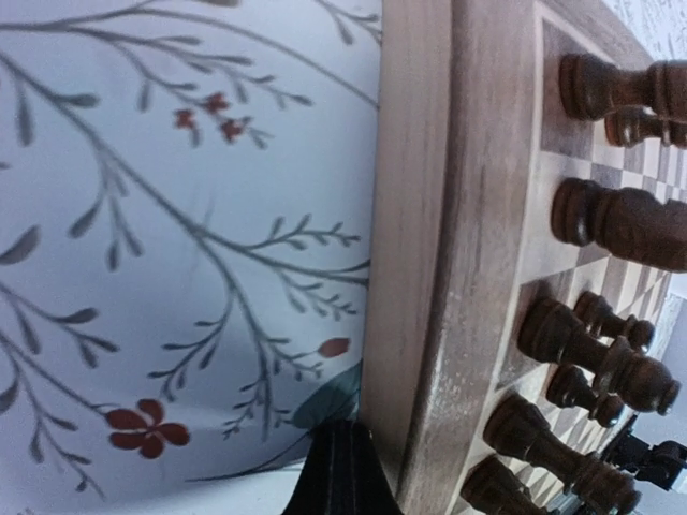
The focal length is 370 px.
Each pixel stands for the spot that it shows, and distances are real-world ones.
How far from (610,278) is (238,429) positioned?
14.8 cm

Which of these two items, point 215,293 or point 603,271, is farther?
point 603,271

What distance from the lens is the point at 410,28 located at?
2.32 inches

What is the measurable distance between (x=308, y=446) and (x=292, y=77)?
8.7cm

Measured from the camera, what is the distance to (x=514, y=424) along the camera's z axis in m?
0.093

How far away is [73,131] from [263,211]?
37 millimetres

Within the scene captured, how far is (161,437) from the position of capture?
6.7cm

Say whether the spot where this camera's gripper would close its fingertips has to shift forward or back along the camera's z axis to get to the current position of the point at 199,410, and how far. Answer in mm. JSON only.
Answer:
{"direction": "back", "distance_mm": 24}

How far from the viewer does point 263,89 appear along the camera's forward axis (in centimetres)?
6.0

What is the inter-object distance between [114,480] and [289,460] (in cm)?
4.5

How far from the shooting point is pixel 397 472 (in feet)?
0.265

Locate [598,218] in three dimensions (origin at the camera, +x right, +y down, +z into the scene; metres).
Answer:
(0.067, -0.009, 0.079)

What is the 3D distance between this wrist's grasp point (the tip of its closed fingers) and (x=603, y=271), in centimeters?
11.4

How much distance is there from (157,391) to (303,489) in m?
0.035

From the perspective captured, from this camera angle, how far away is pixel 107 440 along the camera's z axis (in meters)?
0.061

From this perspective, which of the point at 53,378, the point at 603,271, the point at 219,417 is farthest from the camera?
the point at 603,271

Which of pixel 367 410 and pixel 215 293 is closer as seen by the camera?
pixel 215 293

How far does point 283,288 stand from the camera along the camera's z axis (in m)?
0.073

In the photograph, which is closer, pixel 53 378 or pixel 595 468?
pixel 53 378

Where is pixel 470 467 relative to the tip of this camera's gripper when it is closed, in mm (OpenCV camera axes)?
(42, 17, 5)

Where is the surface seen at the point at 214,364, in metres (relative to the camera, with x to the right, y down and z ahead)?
(-0.026, 0.023, 0.069)

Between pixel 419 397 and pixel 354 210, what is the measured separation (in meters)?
0.042

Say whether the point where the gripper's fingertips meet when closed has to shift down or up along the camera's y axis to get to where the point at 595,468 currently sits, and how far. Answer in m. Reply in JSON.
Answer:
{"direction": "down", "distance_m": 0.017}

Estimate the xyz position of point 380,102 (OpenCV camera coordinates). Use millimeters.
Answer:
(8, -31, 71)

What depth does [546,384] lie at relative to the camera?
112 millimetres

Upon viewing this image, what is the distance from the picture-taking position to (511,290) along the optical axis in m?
0.079

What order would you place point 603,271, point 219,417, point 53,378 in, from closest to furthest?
point 53,378
point 219,417
point 603,271
